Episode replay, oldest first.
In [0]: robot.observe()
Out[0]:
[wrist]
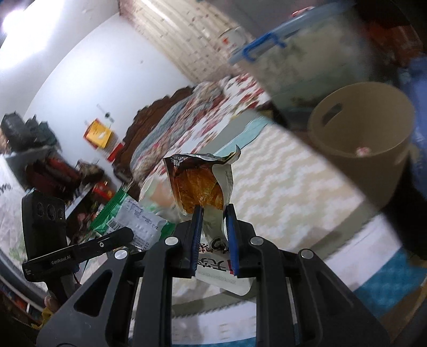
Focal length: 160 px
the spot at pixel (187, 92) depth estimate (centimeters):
235.6
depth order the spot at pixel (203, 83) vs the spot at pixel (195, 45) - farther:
spot at pixel (203, 83)
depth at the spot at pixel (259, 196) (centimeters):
22.1
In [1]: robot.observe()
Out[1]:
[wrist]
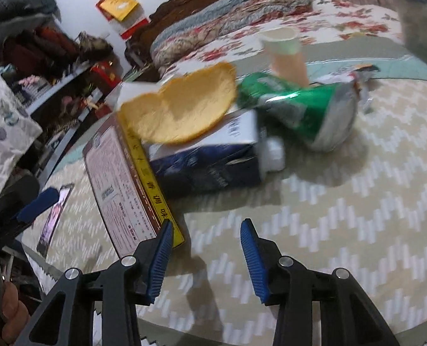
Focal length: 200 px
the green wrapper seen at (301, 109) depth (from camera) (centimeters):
10.9
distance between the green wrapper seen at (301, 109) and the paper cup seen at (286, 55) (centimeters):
9.3
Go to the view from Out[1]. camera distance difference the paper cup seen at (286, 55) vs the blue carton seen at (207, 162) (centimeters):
2.3
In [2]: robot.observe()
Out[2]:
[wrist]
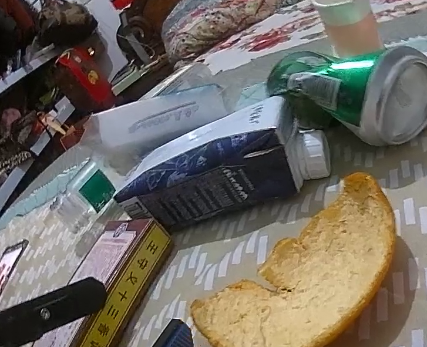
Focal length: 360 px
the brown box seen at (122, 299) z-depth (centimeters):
19.9
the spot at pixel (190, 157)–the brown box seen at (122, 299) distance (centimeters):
9.0
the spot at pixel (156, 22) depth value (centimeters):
221.5
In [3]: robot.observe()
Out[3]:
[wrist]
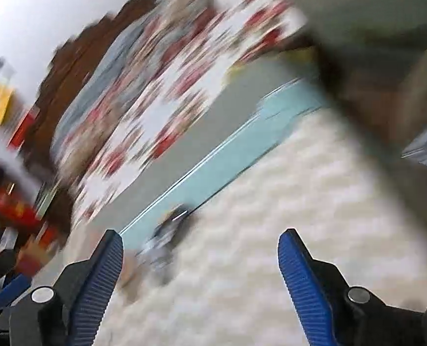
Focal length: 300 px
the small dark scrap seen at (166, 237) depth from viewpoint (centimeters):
34.4
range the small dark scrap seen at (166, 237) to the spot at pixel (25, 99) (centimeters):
236.0
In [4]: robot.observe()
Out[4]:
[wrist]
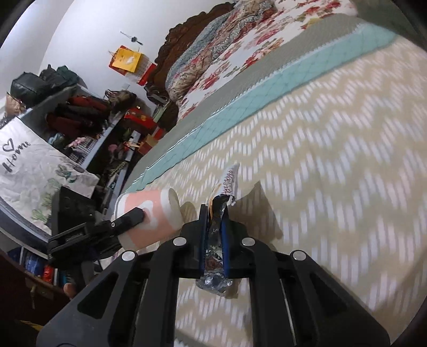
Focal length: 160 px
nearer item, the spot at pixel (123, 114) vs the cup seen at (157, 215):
cup seen at (157, 215)
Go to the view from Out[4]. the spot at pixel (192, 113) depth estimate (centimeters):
47.3
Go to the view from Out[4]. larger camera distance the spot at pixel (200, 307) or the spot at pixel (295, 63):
spot at pixel (295, 63)
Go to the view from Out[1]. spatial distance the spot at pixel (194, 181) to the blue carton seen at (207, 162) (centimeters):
2.6
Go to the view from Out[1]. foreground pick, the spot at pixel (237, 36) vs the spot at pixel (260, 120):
spot at pixel (260, 120)
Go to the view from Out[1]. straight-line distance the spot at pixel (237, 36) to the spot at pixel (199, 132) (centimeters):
116.0
